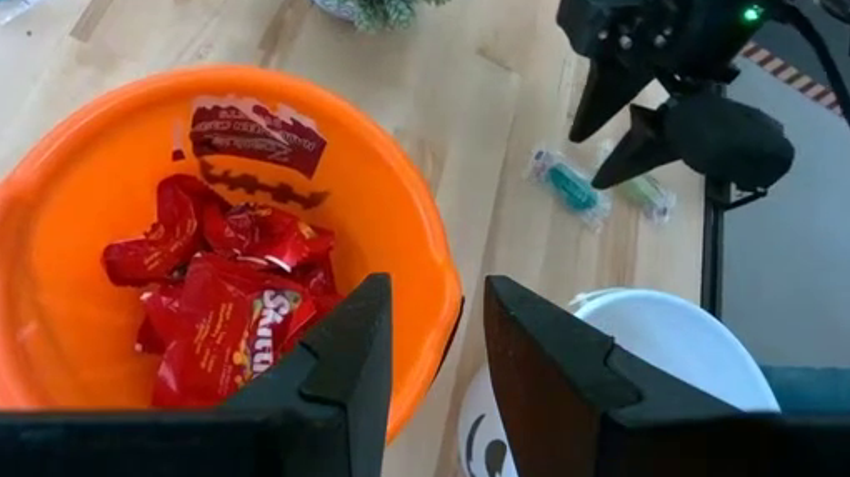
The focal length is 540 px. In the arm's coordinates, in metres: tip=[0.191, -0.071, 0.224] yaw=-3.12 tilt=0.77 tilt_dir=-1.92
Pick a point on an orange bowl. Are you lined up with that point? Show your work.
Orange bowl: at (55, 321)
Spot straight below the gripper: (277, 369)
Error right in the image ≈ -0.099 m
Error up in the image ≈ 0.009 m
Image right, in the arm's axes = (cos(yaw), sin(yaw)) = (cos(-3.12), sin(-3.12)) = (-1.000, -0.022)
Image up, in the arm's axes = (-sin(yaw), cos(yaw)) = (0.022, -1.000)
Move = error right × image right + error up × image up = -0.099 × (-1.000, -0.022) + 0.009 × (0.022, -1.000) = (0.099, -0.007) m
New position = tip + move = (0.191, -0.071) + (0.099, -0.007) = (0.290, -0.078) m
Length of the move = √(0.099² + (-0.007)²) = 0.099 m
Lined up (within 0.02 m)? 0.099 ≥ 0.02, so no
